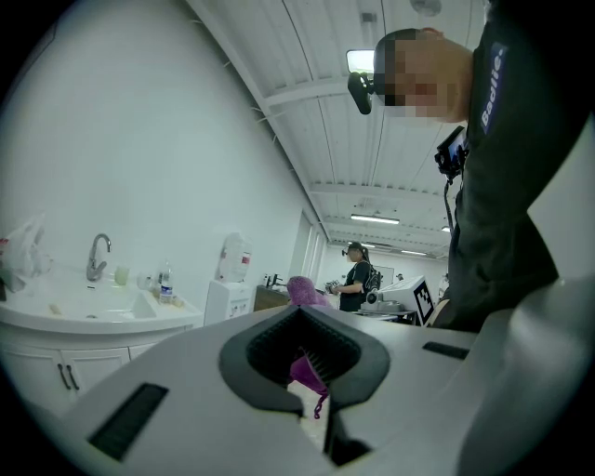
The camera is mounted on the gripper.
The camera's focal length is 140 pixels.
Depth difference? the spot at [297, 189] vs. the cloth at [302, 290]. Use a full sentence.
The additional distance from the camera to the spot at [297, 189], beyond the cloth at [302, 290], is 2822mm.
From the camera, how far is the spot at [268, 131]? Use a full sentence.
The spot at [268, 131] has a depth from the camera of 1664mm.
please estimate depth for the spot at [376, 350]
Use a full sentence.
From the viewpoint of this photo, the spot at [376, 350] is 49mm away.
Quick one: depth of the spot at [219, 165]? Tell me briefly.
Measured from the camera, the spot at [219, 165] is 1126mm away.
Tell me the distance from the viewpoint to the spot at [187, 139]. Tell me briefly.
The scene depth at the spot at [187, 139] is 774mm.
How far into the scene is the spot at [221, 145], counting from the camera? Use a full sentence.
The distance between the lens and the spot at [221, 145] is 1083mm.
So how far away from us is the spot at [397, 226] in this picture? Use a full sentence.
The distance from the camera to the spot at [397, 226] is 3943mm.
